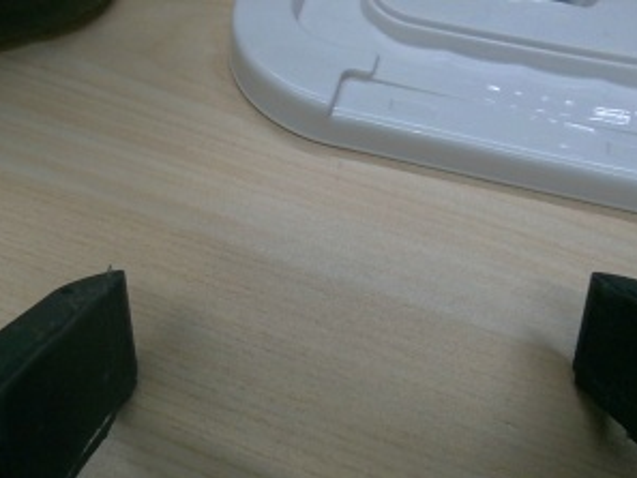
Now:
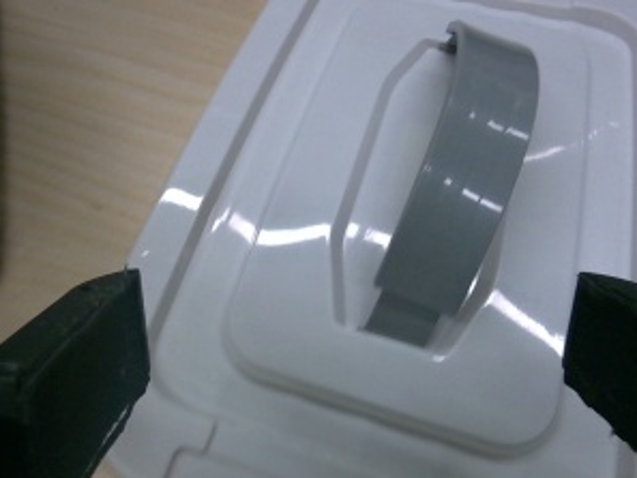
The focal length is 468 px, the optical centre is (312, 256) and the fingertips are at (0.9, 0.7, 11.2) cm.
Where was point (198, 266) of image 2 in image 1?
out of view
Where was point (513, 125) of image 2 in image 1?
out of view
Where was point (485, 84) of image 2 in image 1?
out of view
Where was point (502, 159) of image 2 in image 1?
out of view
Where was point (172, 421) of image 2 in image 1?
[333, 53]
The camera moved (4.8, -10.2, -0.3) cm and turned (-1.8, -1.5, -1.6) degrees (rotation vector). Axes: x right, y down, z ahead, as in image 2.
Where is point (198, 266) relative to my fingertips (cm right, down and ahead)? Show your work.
Same point in image 1: out of view, so can't triangulate
Depth ≈ 15.8 cm
Right of the camera = (x - centre x) · depth / focal length = (198 - 312) · 15.8 / 468 = -3.8 cm
Down from the camera = (y - centre y) · depth / focal length = (266 - 256) · 15.8 / 468 = 0.3 cm
From the fingertips = (right, down, depth) - fingertips = (-3.8, 0.3, 15.8) - (0.9, 0.7, 11.2) = (-4.7, -0.4, 4.6) cm
Between the fingers? no
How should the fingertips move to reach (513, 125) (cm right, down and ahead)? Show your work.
Same point in image 1: out of view, so can't triangulate
Depth ≈ 12.5 cm
Right of the camera = (x - centre x) · depth / focal length = (513 - 312) · 12.5 / 468 = 5.4 cm
Down from the camera = (y - centre y) · depth / focal length = (125 - 256) · 12.5 / 468 = -3.5 cm
From the fingertips = (right, down, depth) - fingertips = (5.4, -3.5, 12.5) - (0.9, 0.7, 11.2) = (4.5, -4.2, 1.3) cm
Between the fingers? no
